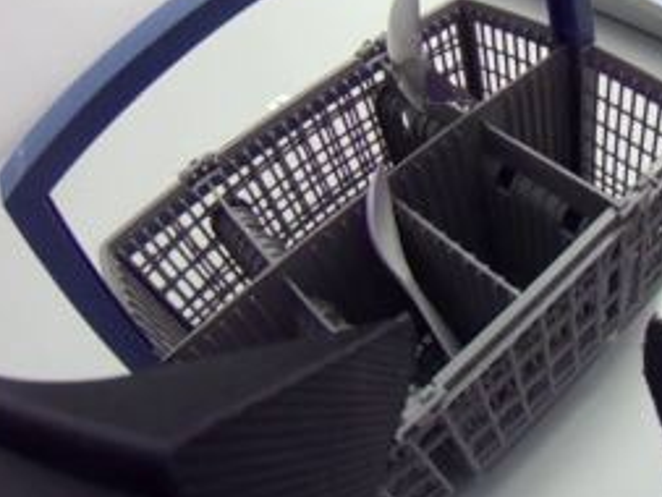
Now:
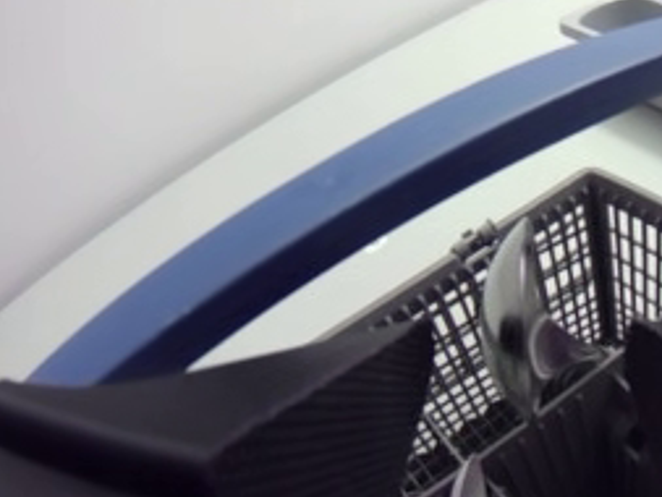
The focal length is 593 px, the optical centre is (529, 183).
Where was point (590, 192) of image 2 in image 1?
[460, 12]
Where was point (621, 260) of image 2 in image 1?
[488, 69]
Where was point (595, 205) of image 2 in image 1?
[464, 22]
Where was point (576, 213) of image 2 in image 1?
[450, 29]
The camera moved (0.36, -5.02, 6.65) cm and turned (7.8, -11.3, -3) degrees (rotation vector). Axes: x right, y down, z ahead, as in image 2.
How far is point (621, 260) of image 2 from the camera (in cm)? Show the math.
Match in image 1: (488, 69)
Lens distortion: small
With the camera's turn undone = (488, 69) rotated by (-7.8, 11.3, 3) degrees = (609, 152)
Parallax in y = 152 - 260 = -108 px
Pixels from centre = 152 - 183 = -31 px
Depth = (focal length · move down - pixels from centre · move ahead) / parallax = (593 · (-5.02) - (-31) · 6.65) / (-108) = (-2976.86 - (-206.15)) / (-108) = -2770.71 / (-108) = 25.7 cm
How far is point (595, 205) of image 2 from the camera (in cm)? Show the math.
Match in image 1: (464, 22)
Lens distortion: small
With the camera's turn undone = (464, 22) rotated by (-7.8, 11.3, 3) degrees = (588, 106)
Parallax in y = 106 - 205 = -99 px
Pixels from centre = 106 - 183 = -77 px
Depth = (focal length · move down - pixels from centre · move ahead) / parallax = (593 · (-5.02) - (-77) · 6.65) / (-99) = (-2976.86 - (-512.05)) / (-99) = -2464.81 / (-99) = 24.9 cm
